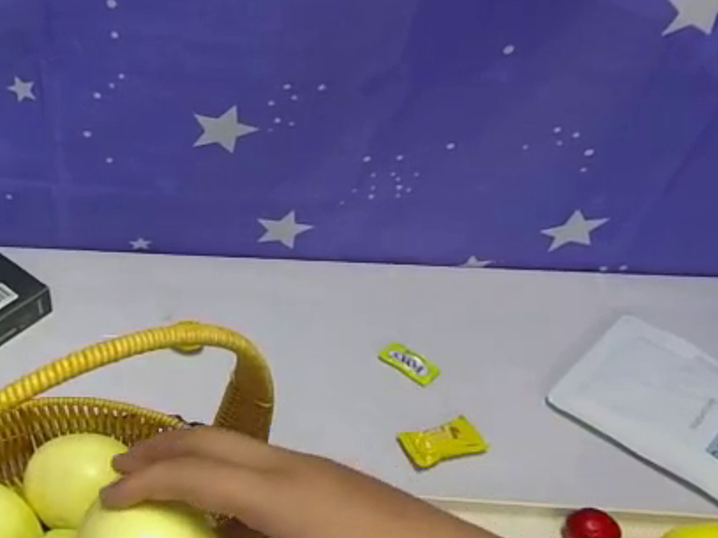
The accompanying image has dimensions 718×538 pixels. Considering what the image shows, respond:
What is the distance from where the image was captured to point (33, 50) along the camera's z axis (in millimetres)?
572

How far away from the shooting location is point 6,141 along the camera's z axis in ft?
2.021

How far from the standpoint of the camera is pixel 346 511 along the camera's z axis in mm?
332

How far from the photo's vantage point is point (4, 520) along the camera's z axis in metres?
0.444

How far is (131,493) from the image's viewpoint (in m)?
0.339

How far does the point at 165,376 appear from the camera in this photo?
0.620 metres

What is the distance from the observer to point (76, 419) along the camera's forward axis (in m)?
0.492
